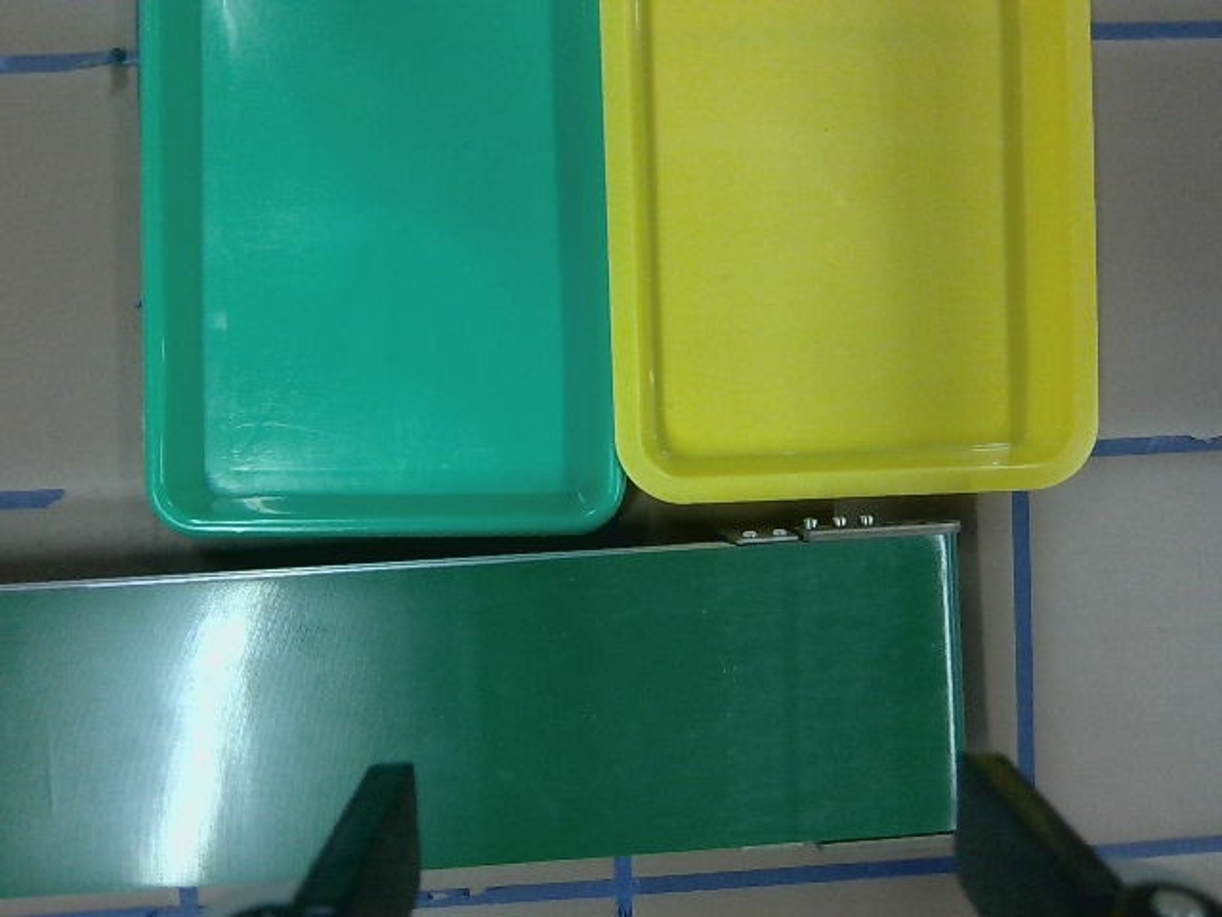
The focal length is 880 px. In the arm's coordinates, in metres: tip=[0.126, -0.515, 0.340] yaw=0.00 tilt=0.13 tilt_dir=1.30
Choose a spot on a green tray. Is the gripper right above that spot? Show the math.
Green tray: at (379, 348)
Where the gripper would land: (623, 595)
Error right in the picture: about -0.132 m
Error up in the picture: about 0.133 m
Picture right, in the arm's axes = (cos(yaw), sin(yaw)) = (cos(0.00), sin(0.00)) = (1.000, 0.000)
Picture up, in the arm's axes = (-sin(yaw), cos(yaw)) = (0.000, 1.000)
Move = error right * picture right + error up * picture up = -0.132 * (1.000, 0.000) + 0.133 * (0.000, 1.000) = (-0.132, 0.133) m
Target = tip + move = (0.126, -0.515) + (-0.132, 0.133) = (-0.006, -0.382) m
Distance to move = sqrt((-0.132)^2 + 0.133^2) = 0.187 m
Lined up (within 0.02 m)? 0.187 >= 0.02, so no
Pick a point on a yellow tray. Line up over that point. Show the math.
Yellow tray: at (850, 182)
Where the gripper would land: (623, 595)
Error right in the picture: about 0.136 m
Error up in the picture: about 0.224 m
Picture right, in the arm's axes = (cos(yaw), sin(yaw)) = (cos(0.00), sin(0.00)) = (1.000, 0.000)
Picture up, in the arm's axes = (-sin(yaw), cos(yaw)) = (0.000, 1.000)
Move = error right * picture right + error up * picture up = 0.136 * (1.000, 0.000) + 0.224 * (0.000, 1.000) = (0.136, 0.224) m
Target = tip + move = (0.126, -0.515) + (0.136, 0.224) = (0.262, -0.291) m
Distance to move = sqrt(0.136^2 + 0.224^2) = 0.262 m
Lined up to begin with (within 0.02 m)? 0.262 >= 0.02, so no
